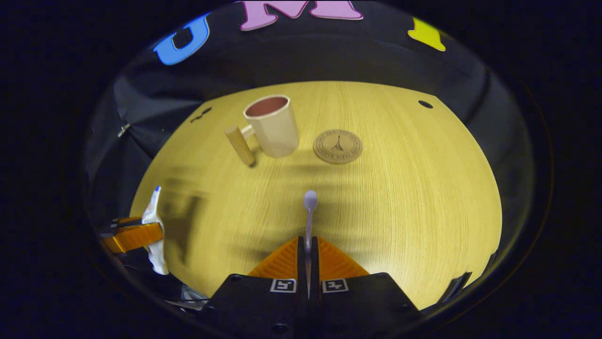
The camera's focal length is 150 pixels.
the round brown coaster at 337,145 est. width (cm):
8.9
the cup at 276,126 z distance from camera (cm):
20.7
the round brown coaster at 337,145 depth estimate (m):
0.261
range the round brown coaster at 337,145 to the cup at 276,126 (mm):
115
